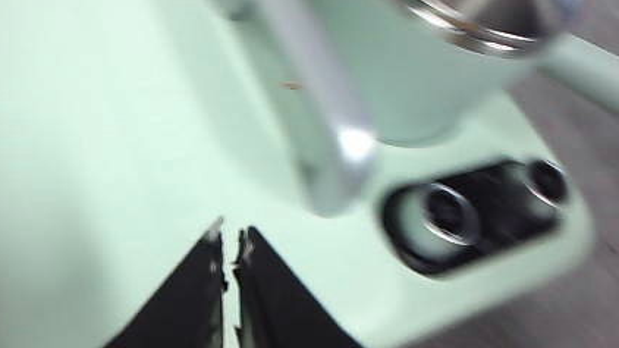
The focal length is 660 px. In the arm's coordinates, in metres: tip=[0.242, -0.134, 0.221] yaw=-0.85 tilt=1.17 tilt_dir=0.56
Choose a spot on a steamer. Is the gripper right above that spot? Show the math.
Steamer: pixel (398, 60)
Where the gripper would land: below the image
Gap right in the image ≈ 0.112 m
Gap up in the image ≈ 0.169 m
Image right, in the arm's axes = (cos(yaw), sin(yaw)) = (cos(-0.85), sin(-0.85)) = (0.660, -0.751)
Image up, in the arm's axes = (-sin(yaw), cos(yaw)) = (0.751, 0.660)
Move = gap right × image right + gap up × image up = 0.112 × (0.660, -0.751) + 0.169 × (0.751, 0.660) = (0.201, 0.027) m
New position = tip + move = (0.242, -0.134) + (0.201, 0.027) = (0.443, -0.107) m
Length of the move = √(0.201² + 0.027²) = 0.203 m
Lined up (within 0.02 m)? 0.203 ≥ 0.02, so no
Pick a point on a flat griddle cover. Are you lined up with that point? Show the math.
Flat griddle cover: pixel (75, 104)
Where the gripper would land: below the image
Gap right in the image ≈ -0.031 m
Gap up in the image ≈ 0.116 m
Image right, in the arm's axes = (cos(yaw), sin(yaw)) = (cos(-0.85), sin(-0.85)) = (0.660, -0.751)
Image up, in the arm's axes = (-sin(yaw), cos(yaw)) = (0.751, 0.660)
Move = gap right × image right + gap up × image up = -0.031 × (0.660, -0.751) + 0.116 × (0.751, 0.660) = (0.067, 0.100) m
New position = tip + move = (0.242, -0.134) + (0.067, 0.100) = (0.309, -0.034) m
Length of the move = √(0.067² + 0.100²) = 0.120 m
Lined up (within 0.02 m)? 0.120 ≥ 0.02, so no
